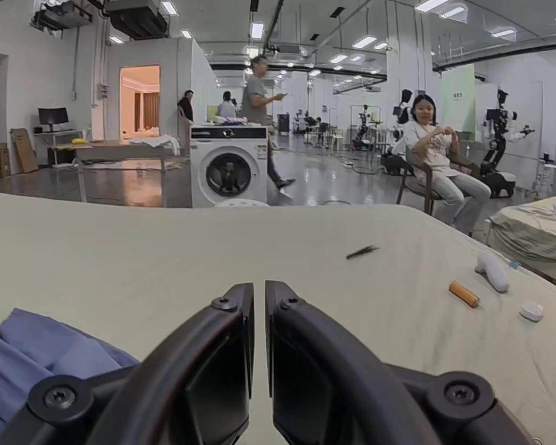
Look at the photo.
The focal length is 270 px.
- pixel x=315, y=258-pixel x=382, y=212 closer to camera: Pixel x=315, y=258.
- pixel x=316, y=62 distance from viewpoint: 7.30 metres.
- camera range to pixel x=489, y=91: 3.59 metres.
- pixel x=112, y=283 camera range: 0.49 metres.
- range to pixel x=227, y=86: 7.14 metres.
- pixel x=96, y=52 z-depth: 4.76 metres.
